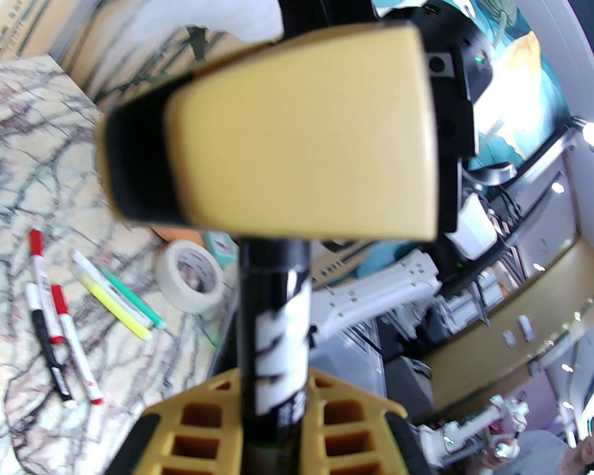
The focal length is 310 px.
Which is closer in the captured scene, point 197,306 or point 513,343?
point 197,306

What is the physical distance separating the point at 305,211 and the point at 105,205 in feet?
1.588

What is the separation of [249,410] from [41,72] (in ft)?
2.396

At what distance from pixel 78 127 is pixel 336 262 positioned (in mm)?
651

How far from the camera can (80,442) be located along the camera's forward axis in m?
0.203

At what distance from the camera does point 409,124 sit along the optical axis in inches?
1.42

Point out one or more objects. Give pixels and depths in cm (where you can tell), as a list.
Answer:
- pen caps (36, 242): 29.1 cm
- black-and-white marker (46, 343): 23.8 cm
- yellow highlighter (118, 310): 34.4 cm
- black marker (274, 324)

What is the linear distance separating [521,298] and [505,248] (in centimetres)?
325.5

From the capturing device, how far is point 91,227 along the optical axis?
0.393 metres

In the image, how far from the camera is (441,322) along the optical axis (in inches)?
113.29

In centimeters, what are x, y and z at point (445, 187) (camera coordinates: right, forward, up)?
(6.1, 9.4, 1.4)

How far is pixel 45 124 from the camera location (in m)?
0.409

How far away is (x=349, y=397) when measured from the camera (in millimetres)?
69

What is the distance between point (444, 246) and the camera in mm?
392

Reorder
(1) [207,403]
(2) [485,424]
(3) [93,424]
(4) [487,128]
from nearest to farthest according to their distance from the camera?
1. (1) [207,403]
2. (3) [93,424]
3. (4) [487,128]
4. (2) [485,424]

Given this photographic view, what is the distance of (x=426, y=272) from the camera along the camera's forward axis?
386mm

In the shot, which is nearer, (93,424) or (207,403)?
(207,403)

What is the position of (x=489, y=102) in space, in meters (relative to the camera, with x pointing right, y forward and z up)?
(0.489, 0.507, 0.281)
